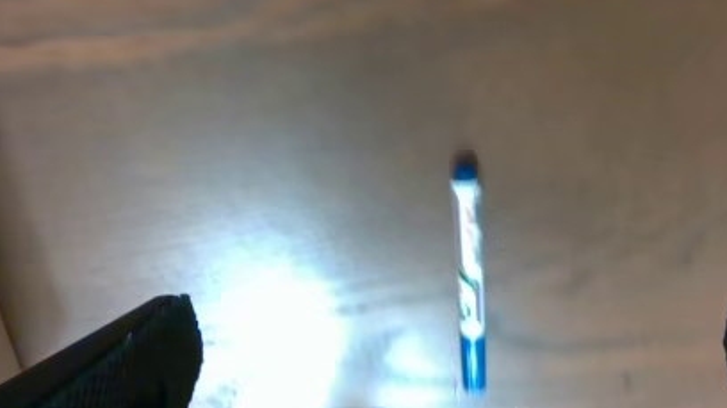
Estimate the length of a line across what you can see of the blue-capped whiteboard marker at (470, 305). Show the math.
True span ≈ 14.7 cm
Edge pixels: (465, 154), (474, 390)
Span in pixels = √((474 − 465)² + (390 − 154)²) = 236 px
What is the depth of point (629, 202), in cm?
34.8
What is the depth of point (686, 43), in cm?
33.3
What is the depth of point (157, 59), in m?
0.309
